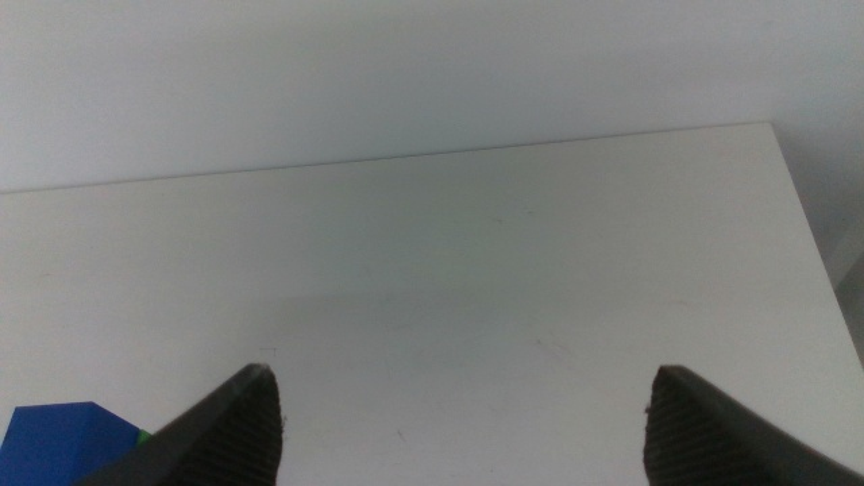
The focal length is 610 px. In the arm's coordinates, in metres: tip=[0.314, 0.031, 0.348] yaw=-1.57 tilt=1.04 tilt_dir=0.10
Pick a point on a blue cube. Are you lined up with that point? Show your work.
Blue cube: at (68, 438)
Going straight down, the gripper lands: below the image
Offset right in the image ≈ -0.246 m
Offset up in the image ≈ 0.083 m
Image right, in the arm's axes = (cos(yaw), sin(yaw)) = (cos(-1.57), sin(-1.57)) = (0.001, -1.000)
Image up, in the arm's axes = (-sin(yaw), cos(yaw)) = (1.000, 0.001)
Move = offset right × image right + offset up × image up = -0.246 × (0.001, -1.000) + 0.083 × (1.000, 0.001) = (0.083, 0.246) m
Goal = tip + move = (0.314, 0.031) + (0.083, 0.246) = (0.397, 0.277) m
Length of the move = √(0.083² + 0.246²) = 0.260 m
Lined up (within 0.02 m)? 0.260 ≥ 0.02, so no
